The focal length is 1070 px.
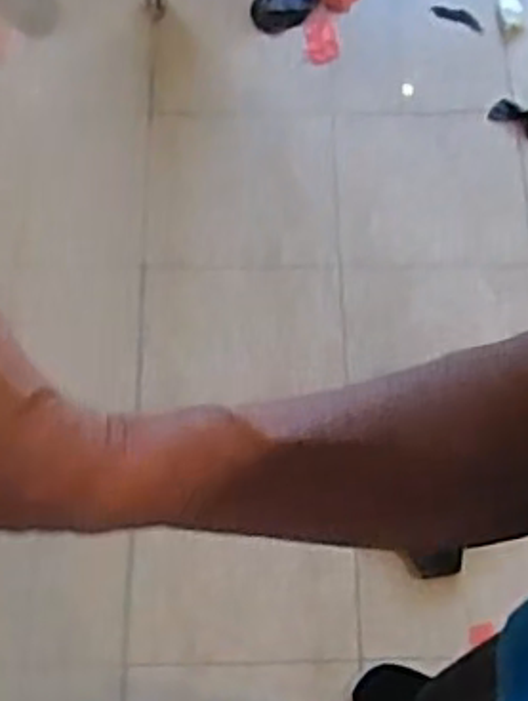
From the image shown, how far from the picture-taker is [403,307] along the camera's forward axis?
156.1 cm

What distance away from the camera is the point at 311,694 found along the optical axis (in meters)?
1.31

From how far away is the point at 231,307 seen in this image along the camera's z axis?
1.60 meters

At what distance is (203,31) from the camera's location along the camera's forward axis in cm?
187.1

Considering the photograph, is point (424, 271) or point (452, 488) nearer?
point (452, 488)

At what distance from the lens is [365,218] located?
163.0 centimetres

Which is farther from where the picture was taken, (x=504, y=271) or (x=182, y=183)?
(x=182, y=183)

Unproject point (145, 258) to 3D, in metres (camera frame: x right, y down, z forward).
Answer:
(-0.176, -0.137, 1.615)

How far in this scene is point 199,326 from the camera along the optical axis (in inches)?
62.24

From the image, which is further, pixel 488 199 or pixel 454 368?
pixel 488 199

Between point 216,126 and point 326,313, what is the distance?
0.39 m

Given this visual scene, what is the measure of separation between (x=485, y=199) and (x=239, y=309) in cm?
39.7

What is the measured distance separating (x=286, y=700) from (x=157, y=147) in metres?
0.89

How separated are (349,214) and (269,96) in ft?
0.83

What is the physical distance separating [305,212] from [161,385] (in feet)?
1.18

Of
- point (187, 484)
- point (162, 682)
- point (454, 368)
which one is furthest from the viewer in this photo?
point (162, 682)

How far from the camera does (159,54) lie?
6.079 ft

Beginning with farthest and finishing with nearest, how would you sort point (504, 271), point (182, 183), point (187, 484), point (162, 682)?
1. point (182, 183)
2. point (504, 271)
3. point (162, 682)
4. point (187, 484)

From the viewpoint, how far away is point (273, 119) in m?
1.73

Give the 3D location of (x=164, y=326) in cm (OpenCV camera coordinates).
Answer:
(-14.5, -3.4, 157.7)

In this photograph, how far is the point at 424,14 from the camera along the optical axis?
5.716 ft

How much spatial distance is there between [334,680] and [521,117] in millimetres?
873

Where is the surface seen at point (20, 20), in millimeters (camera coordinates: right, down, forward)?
(-400, -543, 1804)
